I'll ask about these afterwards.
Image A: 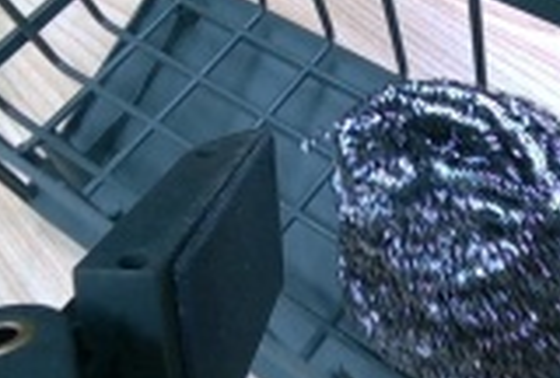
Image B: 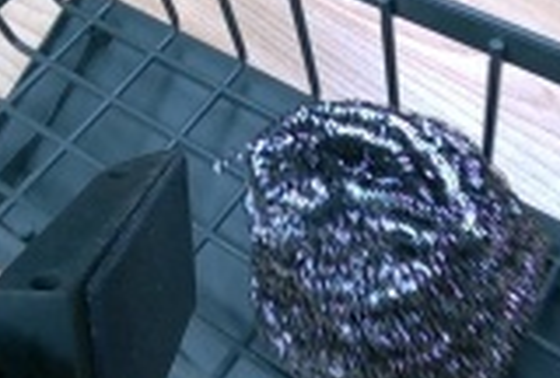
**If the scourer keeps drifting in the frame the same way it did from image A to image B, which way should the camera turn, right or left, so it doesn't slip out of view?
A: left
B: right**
A

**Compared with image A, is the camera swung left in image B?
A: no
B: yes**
A

